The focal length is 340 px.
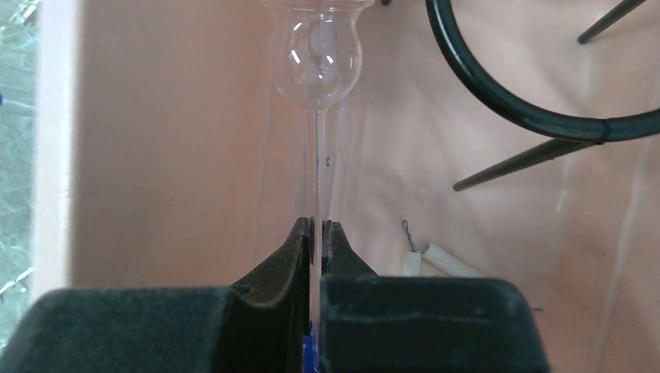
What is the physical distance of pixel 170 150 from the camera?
10.4 centimetres

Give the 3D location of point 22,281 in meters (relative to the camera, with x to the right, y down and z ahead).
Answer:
(-0.235, 0.072, 0.250)

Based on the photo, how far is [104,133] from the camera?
81 millimetres

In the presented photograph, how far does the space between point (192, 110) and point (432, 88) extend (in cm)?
14.0

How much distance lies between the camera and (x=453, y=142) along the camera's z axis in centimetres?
20.0

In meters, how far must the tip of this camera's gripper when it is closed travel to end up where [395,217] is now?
0.073

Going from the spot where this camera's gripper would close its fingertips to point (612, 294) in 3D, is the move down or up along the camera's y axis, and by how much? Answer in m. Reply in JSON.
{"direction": "down", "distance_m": 0.035}

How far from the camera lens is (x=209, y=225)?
0.132 meters

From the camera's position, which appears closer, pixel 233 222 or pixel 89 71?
pixel 89 71

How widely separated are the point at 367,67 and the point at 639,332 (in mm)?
184

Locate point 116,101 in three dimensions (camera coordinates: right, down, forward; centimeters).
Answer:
(-5.4, -2.1, 8.2)

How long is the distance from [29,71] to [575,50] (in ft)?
1.149

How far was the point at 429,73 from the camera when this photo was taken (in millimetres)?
198

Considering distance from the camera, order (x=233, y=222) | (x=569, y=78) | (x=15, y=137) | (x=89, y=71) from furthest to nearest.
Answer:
(x=15, y=137)
(x=569, y=78)
(x=233, y=222)
(x=89, y=71)

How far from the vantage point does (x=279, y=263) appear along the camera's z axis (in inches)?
3.61

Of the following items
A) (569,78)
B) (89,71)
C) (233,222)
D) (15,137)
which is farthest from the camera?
(15,137)

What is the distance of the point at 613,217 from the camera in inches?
6.56

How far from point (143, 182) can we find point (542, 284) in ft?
0.705

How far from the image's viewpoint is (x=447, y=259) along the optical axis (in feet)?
0.675

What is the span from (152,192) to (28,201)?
0.222 metres

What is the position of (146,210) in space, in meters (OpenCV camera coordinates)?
(-0.055, 0.008, 0.098)

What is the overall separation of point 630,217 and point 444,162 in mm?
91

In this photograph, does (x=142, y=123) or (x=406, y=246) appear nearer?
(x=142, y=123)

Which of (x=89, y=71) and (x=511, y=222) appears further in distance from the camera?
(x=511, y=222)

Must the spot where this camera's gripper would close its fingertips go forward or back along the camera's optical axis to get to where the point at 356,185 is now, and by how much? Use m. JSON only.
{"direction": "forward", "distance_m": 0.060}

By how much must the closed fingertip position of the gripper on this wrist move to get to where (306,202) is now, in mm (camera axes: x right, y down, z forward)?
(-13, -8, 64)

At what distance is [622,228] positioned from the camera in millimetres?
161
